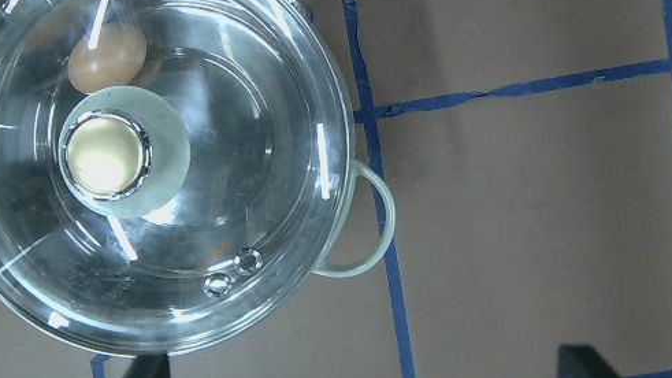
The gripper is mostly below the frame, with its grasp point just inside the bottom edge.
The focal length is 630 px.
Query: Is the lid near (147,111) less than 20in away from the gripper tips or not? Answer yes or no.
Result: yes
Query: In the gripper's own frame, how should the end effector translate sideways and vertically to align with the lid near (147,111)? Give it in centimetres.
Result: left by 9.6, up by 5.4
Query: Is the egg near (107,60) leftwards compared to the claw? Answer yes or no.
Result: yes
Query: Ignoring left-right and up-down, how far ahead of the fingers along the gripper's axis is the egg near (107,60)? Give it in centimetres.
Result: 26.9
